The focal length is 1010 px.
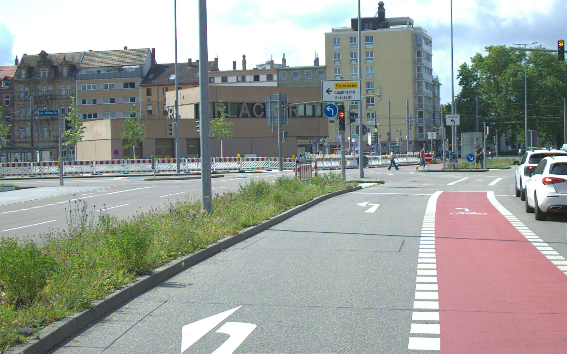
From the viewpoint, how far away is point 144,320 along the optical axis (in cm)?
912

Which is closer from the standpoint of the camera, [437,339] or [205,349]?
[205,349]

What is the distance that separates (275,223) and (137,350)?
12534mm

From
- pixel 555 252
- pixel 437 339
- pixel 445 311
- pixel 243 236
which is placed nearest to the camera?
pixel 437 339

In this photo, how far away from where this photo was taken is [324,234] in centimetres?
1840

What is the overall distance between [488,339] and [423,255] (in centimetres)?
664

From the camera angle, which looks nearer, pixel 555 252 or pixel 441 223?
pixel 555 252

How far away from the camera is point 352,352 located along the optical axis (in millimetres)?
7861

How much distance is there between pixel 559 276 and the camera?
41.5ft

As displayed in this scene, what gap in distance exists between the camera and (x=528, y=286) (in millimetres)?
11740

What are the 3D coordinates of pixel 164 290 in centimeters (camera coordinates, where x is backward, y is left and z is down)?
(-1115, 128, 128)

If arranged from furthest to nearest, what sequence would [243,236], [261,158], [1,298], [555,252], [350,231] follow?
[261,158] > [350,231] > [243,236] > [555,252] > [1,298]

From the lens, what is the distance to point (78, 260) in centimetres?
1154

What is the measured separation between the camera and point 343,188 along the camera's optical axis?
34210mm

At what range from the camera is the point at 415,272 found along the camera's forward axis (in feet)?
42.8

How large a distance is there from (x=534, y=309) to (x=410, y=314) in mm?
1396

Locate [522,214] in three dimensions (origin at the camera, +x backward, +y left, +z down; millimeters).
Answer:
(-24377, -5798, 986)

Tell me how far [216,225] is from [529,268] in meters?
5.32

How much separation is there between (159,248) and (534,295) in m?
4.27

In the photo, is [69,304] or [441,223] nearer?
[69,304]

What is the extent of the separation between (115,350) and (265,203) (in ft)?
44.3

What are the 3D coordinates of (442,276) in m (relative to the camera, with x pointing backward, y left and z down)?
(-12.69, -2.02, 1.28)

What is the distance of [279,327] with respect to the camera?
8911 millimetres
